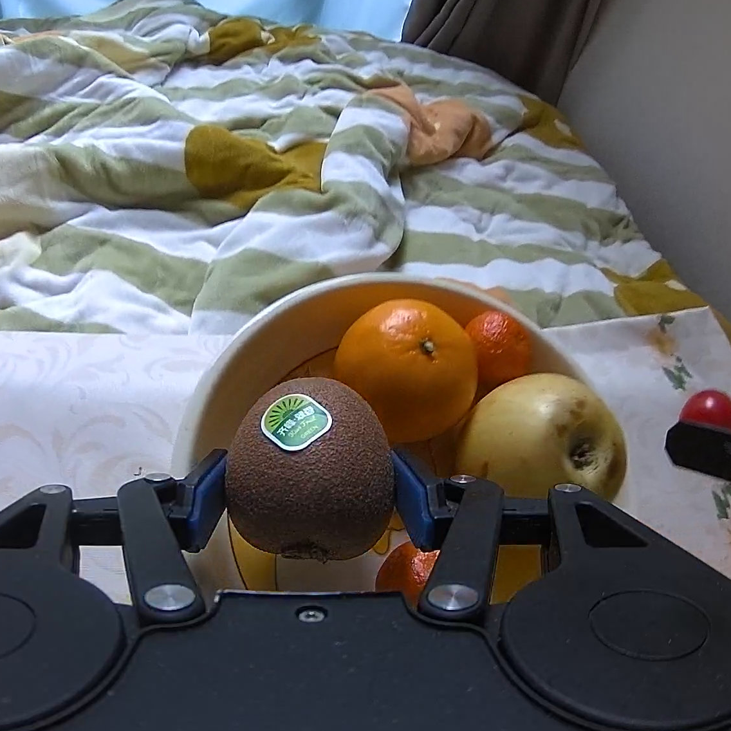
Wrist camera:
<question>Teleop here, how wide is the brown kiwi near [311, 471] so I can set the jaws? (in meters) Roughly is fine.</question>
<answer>Width-wise, the brown kiwi near [311, 471] comes in at 0.04 m.</answer>
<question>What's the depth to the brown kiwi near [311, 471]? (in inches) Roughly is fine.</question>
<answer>In this image, the depth of the brown kiwi near [311, 471] is roughly 5 in.</answer>
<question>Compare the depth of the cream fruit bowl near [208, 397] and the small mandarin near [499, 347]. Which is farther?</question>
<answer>When the cream fruit bowl near [208, 397] and the small mandarin near [499, 347] are compared by camera distance, the farther is the small mandarin.</answer>
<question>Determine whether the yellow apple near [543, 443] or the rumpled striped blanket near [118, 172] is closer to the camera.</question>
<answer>In the depth comparison of the yellow apple near [543, 443] and the rumpled striped blanket near [118, 172], the closer one is the yellow apple.</answer>
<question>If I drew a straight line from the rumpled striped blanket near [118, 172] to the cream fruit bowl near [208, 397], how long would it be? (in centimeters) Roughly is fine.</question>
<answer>The rumpled striped blanket near [118, 172] and the cream fruit bowl near [208, 397] sit about 44 cm from each other.</answer>
